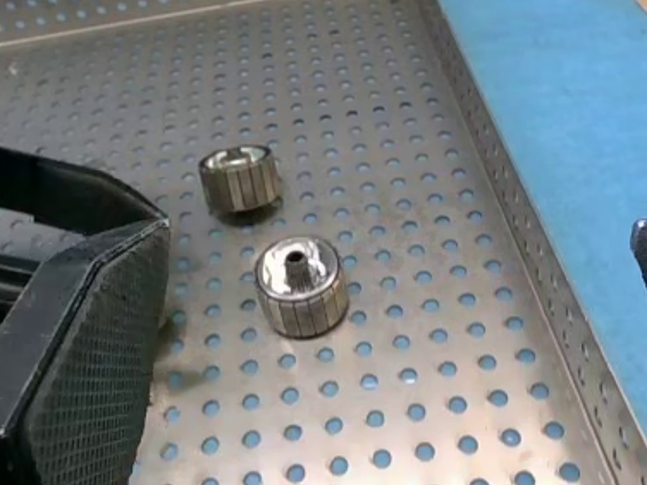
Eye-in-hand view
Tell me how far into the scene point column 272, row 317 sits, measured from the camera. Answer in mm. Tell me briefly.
From the lens, point column 272, row 317 is about 267 millimetres away.
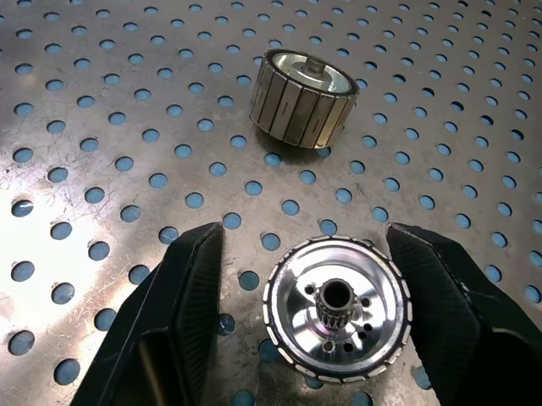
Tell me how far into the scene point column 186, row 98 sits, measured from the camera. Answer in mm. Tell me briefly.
From the lens, point column 186, row 98 is about 138 millimetres away.
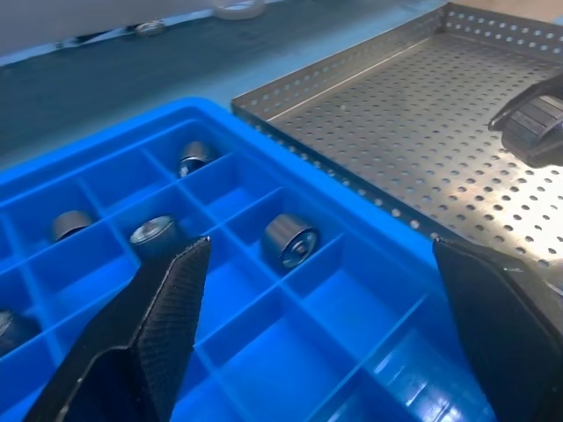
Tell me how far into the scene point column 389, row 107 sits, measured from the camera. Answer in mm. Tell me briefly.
From the lens, point column 389, row 107 is about 378 millimetres away.
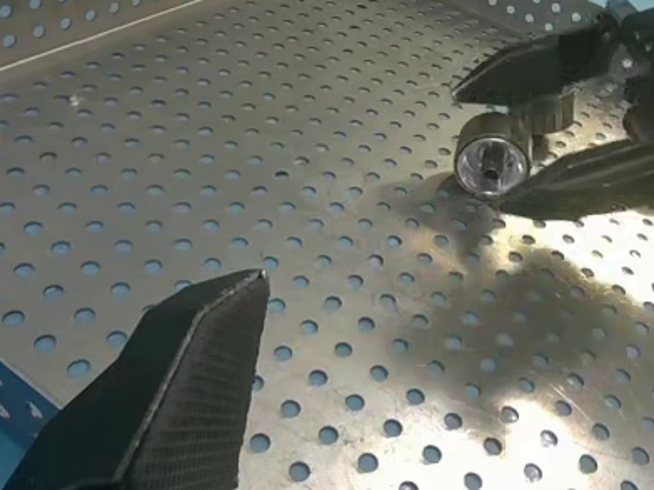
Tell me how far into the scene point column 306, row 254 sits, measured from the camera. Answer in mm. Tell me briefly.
From the lens, point column 306, row 254 is about 257 millimetres away.
